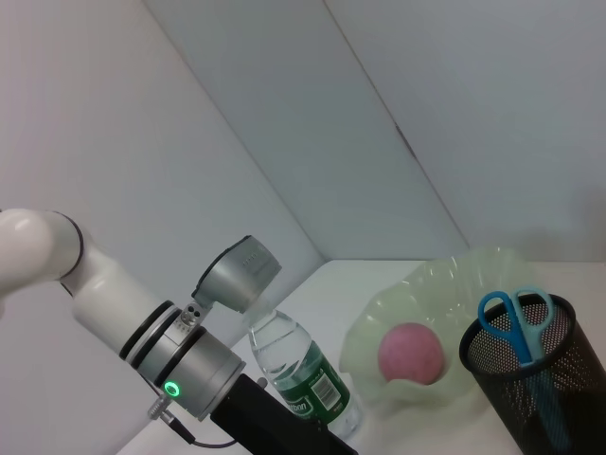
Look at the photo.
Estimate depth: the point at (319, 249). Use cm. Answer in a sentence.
Relative to the camera, the point at (319, 249) sits at a depth of 107.3 centimeters.
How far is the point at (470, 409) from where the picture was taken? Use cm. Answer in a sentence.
The distance from the camera to the point at (470, 409) is 51.6 centimeters.
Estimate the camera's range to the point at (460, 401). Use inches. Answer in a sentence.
Along the camera's viewing axis, the point at (460, 401) is 20.9 inches out.
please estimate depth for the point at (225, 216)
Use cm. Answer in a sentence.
From the viewpoint of this photo, the point at (225, 216) is 100.3 centimeters away.
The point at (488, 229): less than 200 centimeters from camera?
yes
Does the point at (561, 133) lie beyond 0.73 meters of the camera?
no
